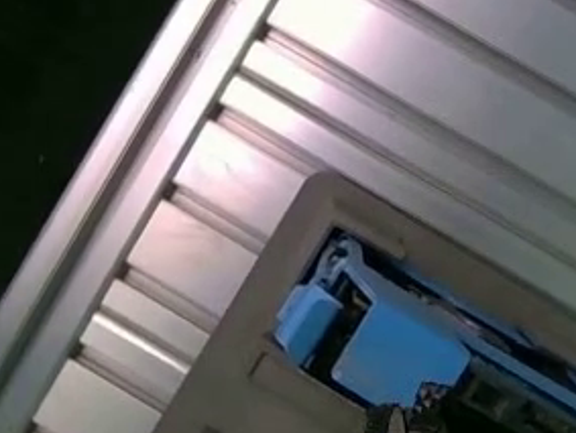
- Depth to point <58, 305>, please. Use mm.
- 363 millimetres
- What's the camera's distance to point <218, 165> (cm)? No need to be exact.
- 35 centimetres
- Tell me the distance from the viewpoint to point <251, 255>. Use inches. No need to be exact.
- 14 inches
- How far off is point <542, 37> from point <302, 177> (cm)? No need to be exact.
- 12 centimetres
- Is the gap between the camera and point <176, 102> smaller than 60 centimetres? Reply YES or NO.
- YES
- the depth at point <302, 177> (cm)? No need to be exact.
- 35 centimetres
